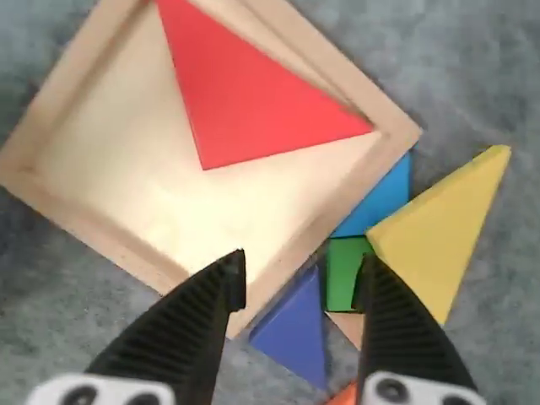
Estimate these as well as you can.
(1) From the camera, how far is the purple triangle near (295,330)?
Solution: 17.0 cm
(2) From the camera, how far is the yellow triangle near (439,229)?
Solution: 15.4 cm
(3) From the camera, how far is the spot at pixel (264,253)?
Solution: 16.8 cm
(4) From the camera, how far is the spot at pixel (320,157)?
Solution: 15.6 cm
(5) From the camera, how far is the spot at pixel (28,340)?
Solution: 17.6 cm
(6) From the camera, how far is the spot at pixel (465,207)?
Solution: 15.5 cm
